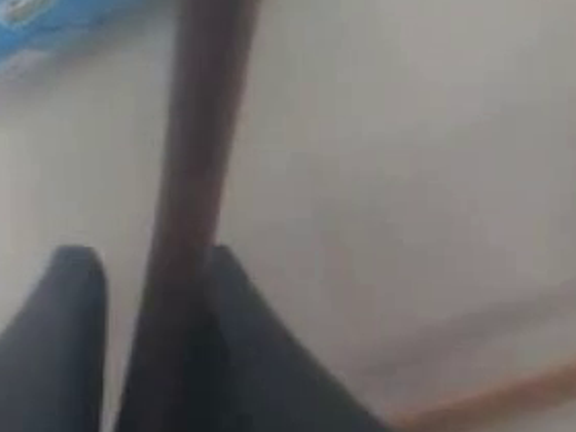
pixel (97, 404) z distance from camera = 10.5 cm
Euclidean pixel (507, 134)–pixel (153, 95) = 10.1 cm
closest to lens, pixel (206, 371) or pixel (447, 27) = pixel (206, 371)
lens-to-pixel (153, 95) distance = 29.8 cm
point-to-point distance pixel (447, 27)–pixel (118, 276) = 11.6 cm
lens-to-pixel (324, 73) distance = 27.9 cm
